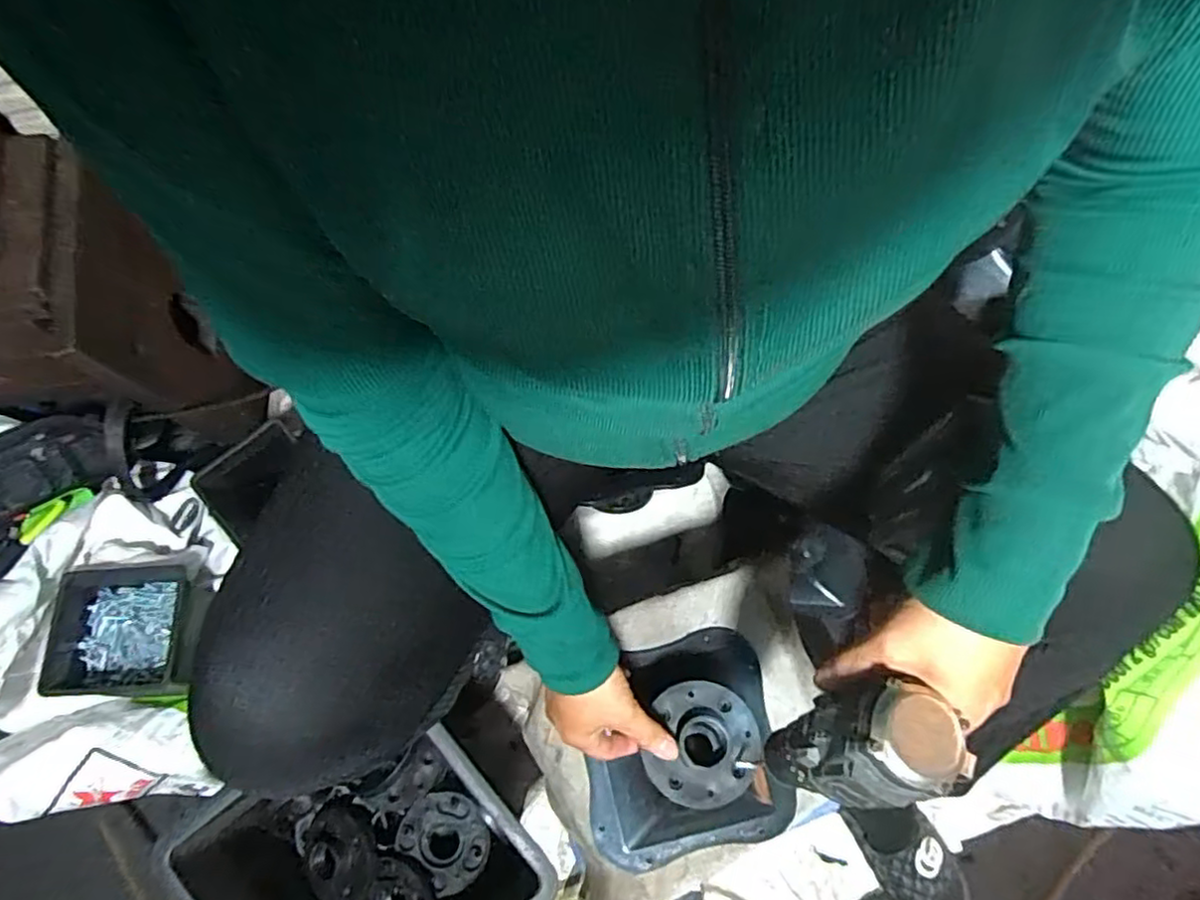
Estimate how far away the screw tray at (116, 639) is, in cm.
71.5
